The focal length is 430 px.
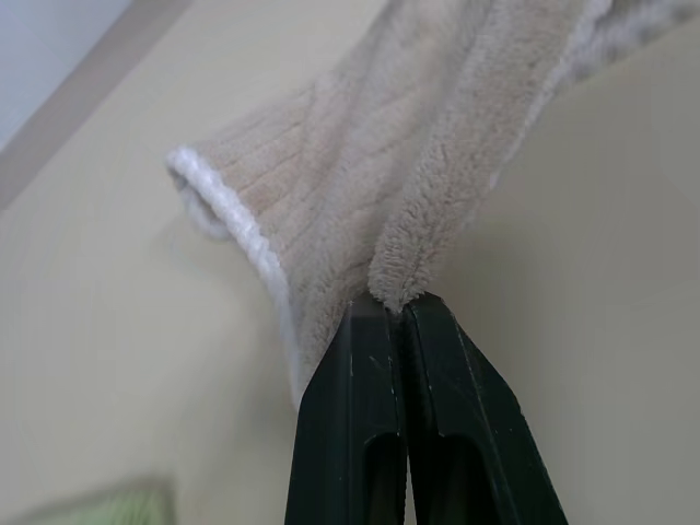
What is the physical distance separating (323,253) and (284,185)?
41 millimetres

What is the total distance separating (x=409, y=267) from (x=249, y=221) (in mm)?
65

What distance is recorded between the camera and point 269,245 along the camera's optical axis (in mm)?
123

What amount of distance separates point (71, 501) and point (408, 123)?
18.0cm

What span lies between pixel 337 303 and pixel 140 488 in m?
0.11

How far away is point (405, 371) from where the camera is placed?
7.4 centimetres

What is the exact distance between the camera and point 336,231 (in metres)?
0.10

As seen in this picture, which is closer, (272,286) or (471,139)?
(471,139)

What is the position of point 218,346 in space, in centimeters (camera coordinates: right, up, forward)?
(-4.8, -3.0, 15.8)

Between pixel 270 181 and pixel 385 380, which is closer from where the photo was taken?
pixel 385 380

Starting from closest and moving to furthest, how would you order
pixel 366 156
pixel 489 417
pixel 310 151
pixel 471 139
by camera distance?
pixel 489 417, pixel 471 139, pixel 366 156, pixel 310 151

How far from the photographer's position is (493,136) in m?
0.08

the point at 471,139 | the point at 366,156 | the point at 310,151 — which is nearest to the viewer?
the point at 471,139

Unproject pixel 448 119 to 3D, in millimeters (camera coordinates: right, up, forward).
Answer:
(19, 28, 84)

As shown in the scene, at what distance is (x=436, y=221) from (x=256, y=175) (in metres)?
0.08

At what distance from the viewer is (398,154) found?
10.2 cm

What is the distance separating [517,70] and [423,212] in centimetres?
3.4

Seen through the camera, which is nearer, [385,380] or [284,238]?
[385,380]

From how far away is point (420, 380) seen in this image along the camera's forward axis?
0.07 m

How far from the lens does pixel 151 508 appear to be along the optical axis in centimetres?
13.9

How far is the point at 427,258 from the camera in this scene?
0.08 metres

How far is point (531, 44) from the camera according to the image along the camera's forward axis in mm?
85

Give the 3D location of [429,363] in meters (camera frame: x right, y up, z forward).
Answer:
(0.012, -0.015, 0.067)
